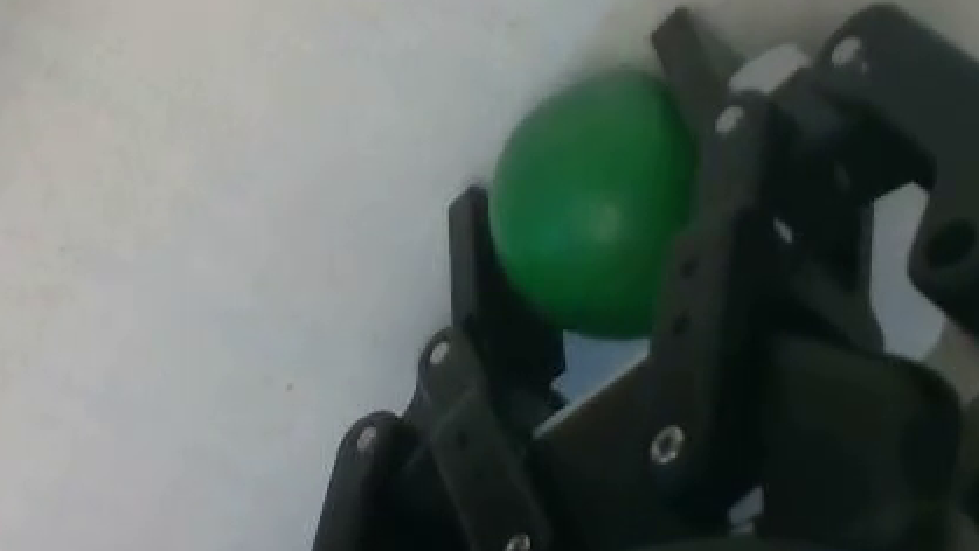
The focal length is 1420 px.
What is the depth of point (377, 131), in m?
0.265
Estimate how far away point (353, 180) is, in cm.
27.4
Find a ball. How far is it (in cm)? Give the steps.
Pixel: (596, 204)
Edge pixels: (549, 322), (633, 69)
Apparent size = √((633 − 549)² + (322 − 69)²) = 267 px
Physical size ≈ 4.7 cm
Depth = focal length × physical size ÷ apparent size = 1420 × 4.7 ÷ 267 = 25.0 cm
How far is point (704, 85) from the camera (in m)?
0.226
